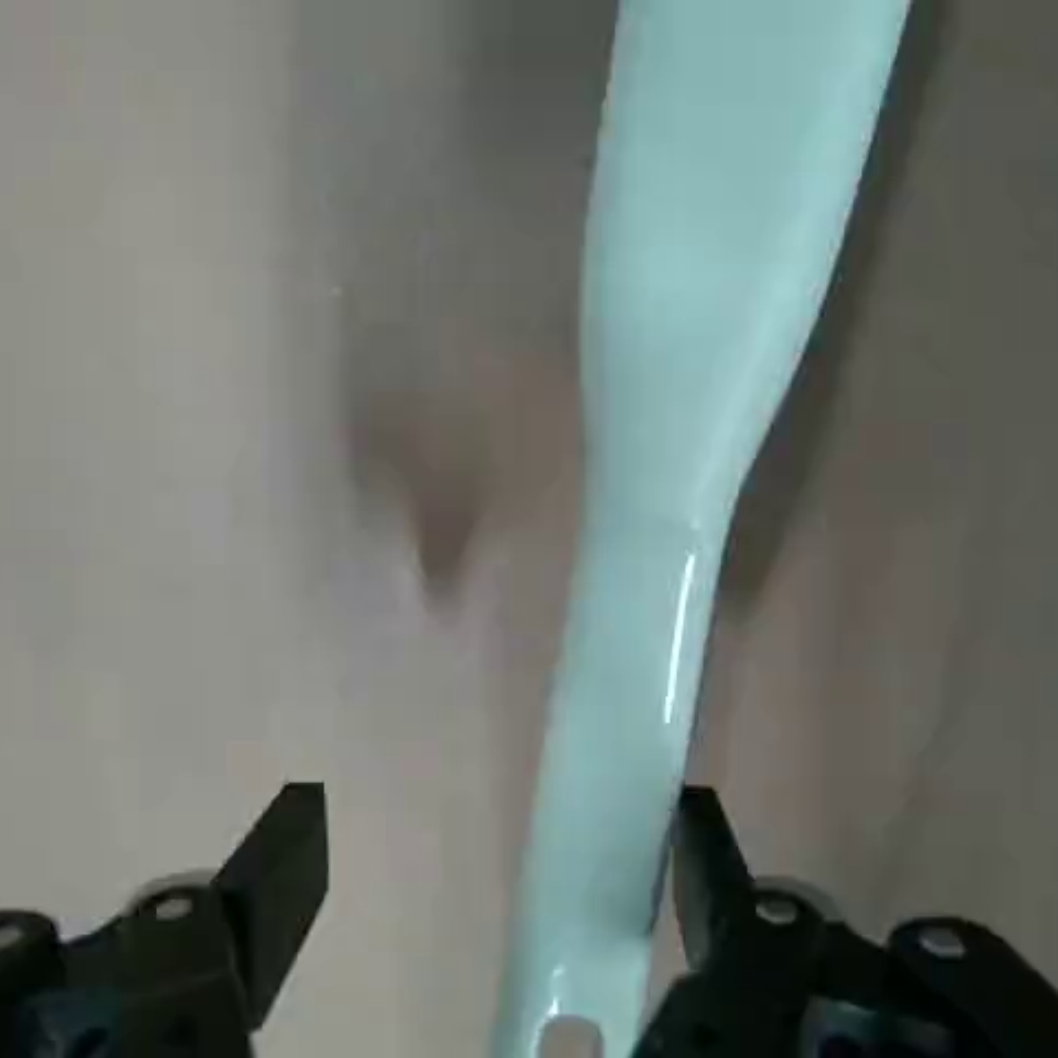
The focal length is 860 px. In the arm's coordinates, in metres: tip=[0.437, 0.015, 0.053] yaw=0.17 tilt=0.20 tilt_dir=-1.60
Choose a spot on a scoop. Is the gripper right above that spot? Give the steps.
Scoop: at (743, 109)
Spot straight below the gripper: (525, 683)
Gap right in the image ~ 0.037 m
Gap up in the image ~ 0.117 m
Image right, in the arm's axes = (cos(yaw), sin(yaw)) = (cos(0.17), sin(0.17)) = (0.986, 0.169)
Image up, in the arm's axes = (-sin(yaw), cos(yaw)) = (-0.169, 0.986)
Move = gap right * image right + gap up * image up = 0.037 * (0.986, 0.169) + 0.117 * (-0.169, 0.986) = (0.017, 0.122) m
Target = tip + move = (0.437, 0.015) + (0.017, 0.122) = (0.454, 0.137) m
Distance to move = sqrt(0.017**2 + 0.122**2) = 0.123 m
Lined up (within 0.02 m)? 0.123 >= 0.02, so no
